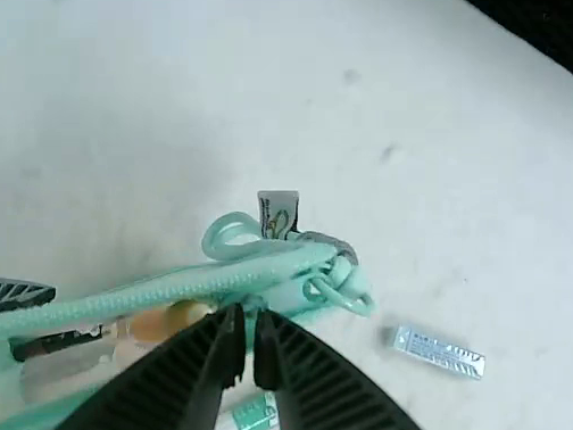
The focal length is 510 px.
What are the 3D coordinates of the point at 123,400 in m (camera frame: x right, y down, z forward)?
(-0.030, 0.034, 0.093)

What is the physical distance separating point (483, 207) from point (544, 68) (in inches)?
5.24

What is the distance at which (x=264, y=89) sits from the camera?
14.82 inches

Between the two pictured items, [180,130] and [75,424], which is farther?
[180,130]

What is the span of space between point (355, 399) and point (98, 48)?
341 mm

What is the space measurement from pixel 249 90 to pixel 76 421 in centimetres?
31.5

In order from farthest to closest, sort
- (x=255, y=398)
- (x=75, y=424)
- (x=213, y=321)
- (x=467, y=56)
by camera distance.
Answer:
1. (x=467, y=56)
2. (x=255, y=398)
3. (x=213, y=321)
4. (x=75, y=424)

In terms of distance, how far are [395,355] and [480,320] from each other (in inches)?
2.60

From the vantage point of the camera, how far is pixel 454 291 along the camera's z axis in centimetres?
35.6

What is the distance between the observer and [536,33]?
427 millimetres

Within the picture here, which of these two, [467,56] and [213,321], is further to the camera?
[467,56]

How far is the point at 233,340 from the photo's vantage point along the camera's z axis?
0.13 metres

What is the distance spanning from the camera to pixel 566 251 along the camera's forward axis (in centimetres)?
37.8

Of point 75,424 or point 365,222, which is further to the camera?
point 365,222

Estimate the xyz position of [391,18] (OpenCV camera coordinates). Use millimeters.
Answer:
(82, -153, 411)

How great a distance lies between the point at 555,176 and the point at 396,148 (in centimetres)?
12.4

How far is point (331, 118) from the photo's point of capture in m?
0.38

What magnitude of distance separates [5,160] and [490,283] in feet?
1.11

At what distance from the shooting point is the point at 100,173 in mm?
339

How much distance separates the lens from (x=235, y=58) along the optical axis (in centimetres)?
38.0

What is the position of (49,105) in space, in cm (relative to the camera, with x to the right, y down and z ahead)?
(-16.0, -7.4, 34.7)

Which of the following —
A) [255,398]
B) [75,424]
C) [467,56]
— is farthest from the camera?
[467,56]

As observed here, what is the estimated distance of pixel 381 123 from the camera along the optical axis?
0.38m
